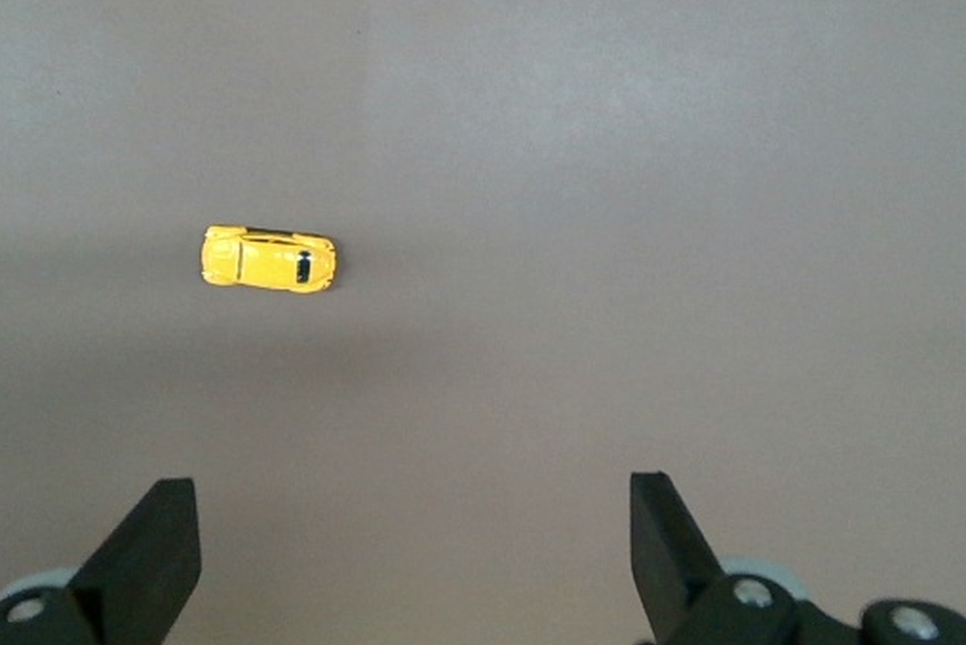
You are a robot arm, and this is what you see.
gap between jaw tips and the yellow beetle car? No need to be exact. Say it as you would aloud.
forty-three centimetres
